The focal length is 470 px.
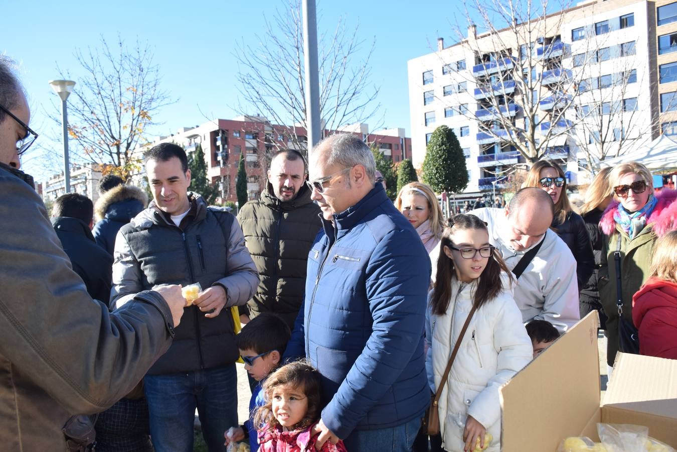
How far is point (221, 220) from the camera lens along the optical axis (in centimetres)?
309

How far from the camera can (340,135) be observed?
91.4 inches

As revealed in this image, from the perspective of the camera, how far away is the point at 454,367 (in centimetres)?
250

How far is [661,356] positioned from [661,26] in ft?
158

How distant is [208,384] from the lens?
9.50 ft

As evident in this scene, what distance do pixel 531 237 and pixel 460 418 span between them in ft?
4.16

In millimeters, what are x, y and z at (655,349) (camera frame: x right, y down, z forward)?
(1434, 559, 2109)

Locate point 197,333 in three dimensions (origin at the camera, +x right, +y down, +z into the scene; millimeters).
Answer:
(-861, 655, 2855)

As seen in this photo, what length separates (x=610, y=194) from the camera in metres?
4.45

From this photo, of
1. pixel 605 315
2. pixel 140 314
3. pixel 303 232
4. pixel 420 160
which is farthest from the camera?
pixel 420 160

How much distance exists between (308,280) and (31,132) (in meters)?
1.40

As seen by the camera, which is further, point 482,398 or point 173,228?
point 173,228

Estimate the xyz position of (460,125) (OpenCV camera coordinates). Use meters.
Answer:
(14.38, -11.78, 54.97)

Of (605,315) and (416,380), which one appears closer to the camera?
(416,380)

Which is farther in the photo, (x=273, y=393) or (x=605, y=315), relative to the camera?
(x=605, y=315)

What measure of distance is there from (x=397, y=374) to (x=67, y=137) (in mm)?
11193

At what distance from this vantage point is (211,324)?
290 centimetres

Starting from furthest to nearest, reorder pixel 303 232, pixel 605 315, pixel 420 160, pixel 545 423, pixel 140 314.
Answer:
1. pixel 420 160
2. pixel 605 315
3. pixel 303 232
4. pixel 140 314
5. pixel 545 423

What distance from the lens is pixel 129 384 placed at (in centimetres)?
136

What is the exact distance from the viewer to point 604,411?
1650 mm

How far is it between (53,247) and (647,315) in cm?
241

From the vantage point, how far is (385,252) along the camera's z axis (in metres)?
2.00

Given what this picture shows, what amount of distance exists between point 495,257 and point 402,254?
0.92 metres
